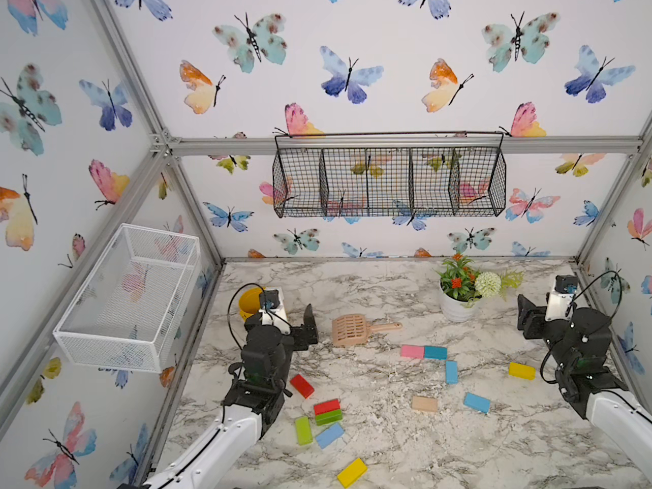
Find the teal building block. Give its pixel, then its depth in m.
(480, 403), 0.919 m
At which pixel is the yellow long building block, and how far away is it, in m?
(352, 472), 0.826 m
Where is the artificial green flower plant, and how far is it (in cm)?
(460, 283), 96.7 cm
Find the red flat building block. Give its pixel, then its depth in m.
(331, 404), 0.927 m
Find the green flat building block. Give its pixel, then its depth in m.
(334, 415), 0.878 m
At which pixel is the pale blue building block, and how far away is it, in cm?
(330, 435), 87.6 cm
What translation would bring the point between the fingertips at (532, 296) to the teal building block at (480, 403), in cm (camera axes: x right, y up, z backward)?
-9.3, -25.7, -8.3
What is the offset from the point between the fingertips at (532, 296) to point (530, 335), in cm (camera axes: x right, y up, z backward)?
-3.0, -7.9, 6.6
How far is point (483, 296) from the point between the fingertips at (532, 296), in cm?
15.2
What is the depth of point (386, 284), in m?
1.175
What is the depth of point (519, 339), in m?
1.050
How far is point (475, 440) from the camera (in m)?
0.875
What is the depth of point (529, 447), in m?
0.864
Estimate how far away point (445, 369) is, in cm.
98.1
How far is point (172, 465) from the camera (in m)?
0.472
